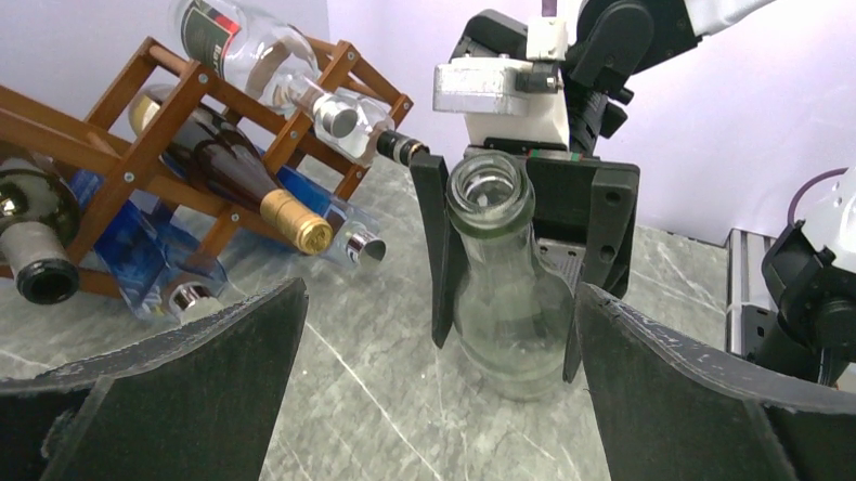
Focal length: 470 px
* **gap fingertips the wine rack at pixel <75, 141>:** 37.8 cm
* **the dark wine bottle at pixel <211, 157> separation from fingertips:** 35.4 cm
